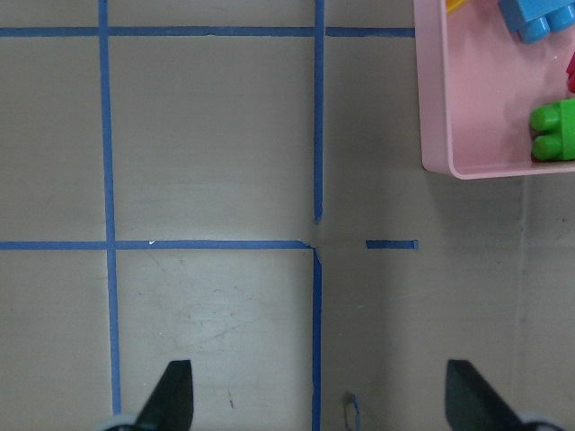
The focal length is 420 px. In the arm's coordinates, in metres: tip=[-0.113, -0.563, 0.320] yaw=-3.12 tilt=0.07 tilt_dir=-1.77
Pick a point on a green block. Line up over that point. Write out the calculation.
Green block: at (555, 130)
Where the gripper would land: (298, 254)
Error right in the picture ≈ 0.277 m
Error up in the picture ≈ 0.132 m
Picture right, in the arm's axes = (cos(yaw), sin(yaw)) = (cos(-3.12), sin(-3.12)) = (-1.000, -0.022)
Picture up, in the arm's axes = (-sin(yaw), cos(yaw)) = (0.022, -1.000)
Move = error right × picture right + error up × picture up = 0.277 × (-1.000, -0.022) + 0.132 × (0.022, -1.000) = (-0.274, -0.138) m
Target = tip + move = (-0.113, -0.563) + (-0.274, -0.138) = (-0.387, -0.701) m
Length of the move = √((-0.274)² + (-0.138)²) = 0.307 m
Lined up before moving (within 0.02 m)? 0.307 ≥ 0.02, so no
